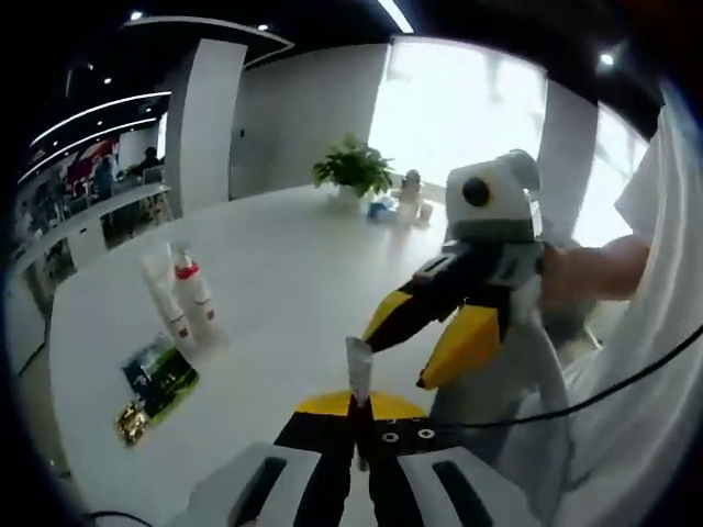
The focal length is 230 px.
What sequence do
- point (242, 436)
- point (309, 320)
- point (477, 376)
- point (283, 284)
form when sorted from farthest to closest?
point (283, 284)
point (309, 320)
point (477, 376)
point (242, 436)

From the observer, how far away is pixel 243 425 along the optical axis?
0.215 m

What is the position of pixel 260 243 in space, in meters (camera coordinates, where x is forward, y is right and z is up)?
(0.475, -0.222, 0.091)

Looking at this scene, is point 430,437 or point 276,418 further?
point 276,418

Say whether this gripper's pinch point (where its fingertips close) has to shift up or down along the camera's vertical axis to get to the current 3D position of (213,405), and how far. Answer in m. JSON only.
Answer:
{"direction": "down", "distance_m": 0.107}

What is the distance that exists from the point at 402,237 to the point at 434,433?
0.439 meters

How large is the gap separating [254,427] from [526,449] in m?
0.334

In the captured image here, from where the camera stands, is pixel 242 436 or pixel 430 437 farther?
pixel 242 436

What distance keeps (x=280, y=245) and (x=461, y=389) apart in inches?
16.59

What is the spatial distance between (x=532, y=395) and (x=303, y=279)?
40.3cm

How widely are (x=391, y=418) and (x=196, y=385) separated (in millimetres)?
304

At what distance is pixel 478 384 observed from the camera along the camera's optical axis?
0.251m

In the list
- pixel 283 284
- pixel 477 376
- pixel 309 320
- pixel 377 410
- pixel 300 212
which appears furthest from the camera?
pixel 300 212

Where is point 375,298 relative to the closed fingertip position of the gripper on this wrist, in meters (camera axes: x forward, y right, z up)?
(0.234, 0.023, 0.030)

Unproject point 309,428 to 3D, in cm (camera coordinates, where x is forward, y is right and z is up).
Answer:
(7.5, -2.0, -5.5)

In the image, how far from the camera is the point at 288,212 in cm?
57.7

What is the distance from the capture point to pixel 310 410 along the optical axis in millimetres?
89

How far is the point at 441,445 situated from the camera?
2.54 inches

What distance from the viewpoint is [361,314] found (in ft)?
1.103

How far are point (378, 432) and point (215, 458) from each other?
0.843 feet

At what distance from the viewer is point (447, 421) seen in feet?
0.728

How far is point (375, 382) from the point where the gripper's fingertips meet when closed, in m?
0.154

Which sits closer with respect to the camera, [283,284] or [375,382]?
[375,382]

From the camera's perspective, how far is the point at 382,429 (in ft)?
0.250

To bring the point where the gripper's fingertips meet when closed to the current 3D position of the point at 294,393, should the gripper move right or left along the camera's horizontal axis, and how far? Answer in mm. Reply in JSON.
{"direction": "left", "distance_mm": 78}

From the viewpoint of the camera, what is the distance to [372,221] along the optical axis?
0.528 m

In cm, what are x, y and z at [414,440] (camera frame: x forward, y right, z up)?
(6.9, 1.9, -5.6)
